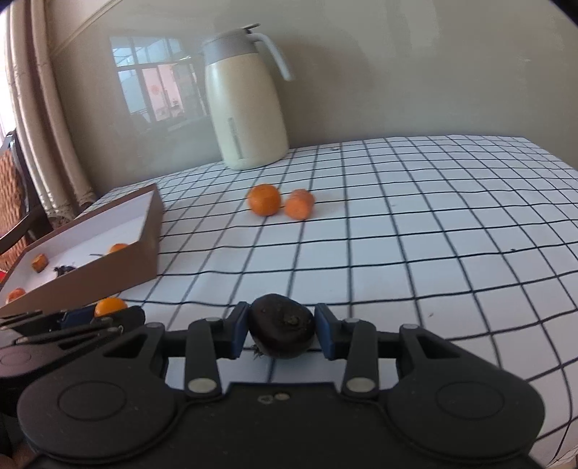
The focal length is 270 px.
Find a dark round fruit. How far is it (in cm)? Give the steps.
Pixel: (281, 326)
Edge pixels: (248, 316), (312, 338)
Size in the image = sqrt((312 - 248)^2 + (338 - 316)^2) = 68 px
Actual size: about 3.3 cm
Depth = focal length * actual size / size in the image = 270 * 3.3 / 68 = 13.1 cm
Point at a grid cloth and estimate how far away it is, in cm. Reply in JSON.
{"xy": [454, 235], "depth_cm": 21.1}
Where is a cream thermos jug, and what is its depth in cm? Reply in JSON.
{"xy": [241, 95], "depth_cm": 40.3}
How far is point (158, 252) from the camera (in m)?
0.297
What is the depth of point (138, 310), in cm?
17.5
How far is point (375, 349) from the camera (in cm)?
7.3
